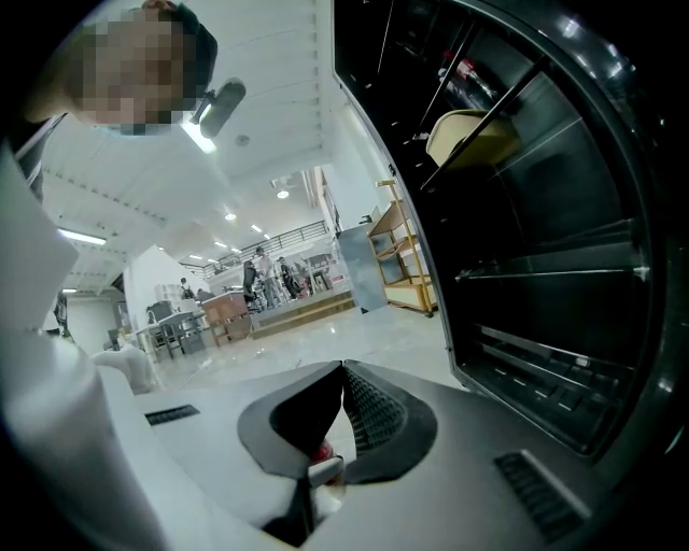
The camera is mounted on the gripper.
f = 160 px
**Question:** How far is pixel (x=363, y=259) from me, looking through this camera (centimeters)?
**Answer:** 153.2 cm

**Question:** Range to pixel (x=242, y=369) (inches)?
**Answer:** 37.7 in

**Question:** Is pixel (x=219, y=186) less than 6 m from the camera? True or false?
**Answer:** true

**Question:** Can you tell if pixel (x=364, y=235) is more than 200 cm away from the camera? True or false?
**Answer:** false

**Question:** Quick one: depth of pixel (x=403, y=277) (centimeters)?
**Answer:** 153.3 cm

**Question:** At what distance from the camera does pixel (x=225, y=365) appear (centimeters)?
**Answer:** 113.5 cm

